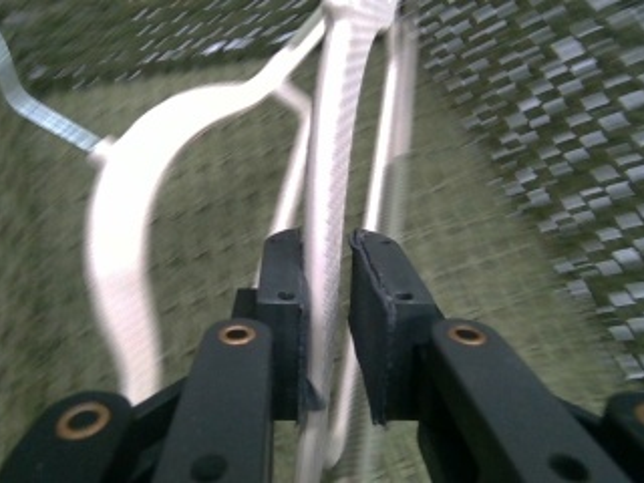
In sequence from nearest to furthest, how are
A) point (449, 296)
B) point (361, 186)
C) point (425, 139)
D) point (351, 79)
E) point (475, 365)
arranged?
point (475, 365), point (351, 79), point (449, 296), point (361, 186), point (425, 139)

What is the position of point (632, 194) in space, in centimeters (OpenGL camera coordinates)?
(12.6, 1.9, -19.0)

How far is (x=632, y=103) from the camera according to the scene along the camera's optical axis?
0.18 meters

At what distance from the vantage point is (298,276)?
0.09m

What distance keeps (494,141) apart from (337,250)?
0.671 feet

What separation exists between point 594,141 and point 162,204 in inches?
8.18

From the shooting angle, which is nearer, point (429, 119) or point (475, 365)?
point (475, 365)

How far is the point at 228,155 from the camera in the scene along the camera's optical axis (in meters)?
0.25

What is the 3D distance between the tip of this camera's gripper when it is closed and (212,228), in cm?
12.7

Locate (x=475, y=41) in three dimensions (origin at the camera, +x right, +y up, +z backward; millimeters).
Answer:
(86, 112, -252)

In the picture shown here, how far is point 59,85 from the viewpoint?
0.25 m

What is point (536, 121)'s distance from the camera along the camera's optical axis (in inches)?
8.96

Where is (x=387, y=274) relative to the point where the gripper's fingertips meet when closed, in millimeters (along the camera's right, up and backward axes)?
(14, 1, 25)

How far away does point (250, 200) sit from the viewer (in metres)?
0.24

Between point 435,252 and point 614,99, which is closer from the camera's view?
point 614,99

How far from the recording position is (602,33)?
185 millimetres

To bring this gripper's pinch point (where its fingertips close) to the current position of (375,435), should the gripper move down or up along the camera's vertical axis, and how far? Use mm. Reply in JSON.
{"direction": "down", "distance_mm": 77}

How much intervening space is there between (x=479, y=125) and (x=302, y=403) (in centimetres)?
23.2

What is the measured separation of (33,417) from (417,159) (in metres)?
0.23

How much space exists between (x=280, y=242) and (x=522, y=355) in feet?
0.54

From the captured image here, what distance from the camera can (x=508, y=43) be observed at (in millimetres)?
232

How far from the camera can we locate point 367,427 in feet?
0.63

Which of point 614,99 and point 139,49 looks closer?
point 614,99

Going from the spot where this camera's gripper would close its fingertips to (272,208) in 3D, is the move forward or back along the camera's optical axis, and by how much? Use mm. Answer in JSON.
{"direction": "forward", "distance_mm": 124}

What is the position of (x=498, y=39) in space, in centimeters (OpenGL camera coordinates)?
(9.2, 10.7, -23.8)

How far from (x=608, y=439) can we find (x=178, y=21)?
27.6 centimetres

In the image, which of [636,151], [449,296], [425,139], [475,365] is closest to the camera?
[475,365]
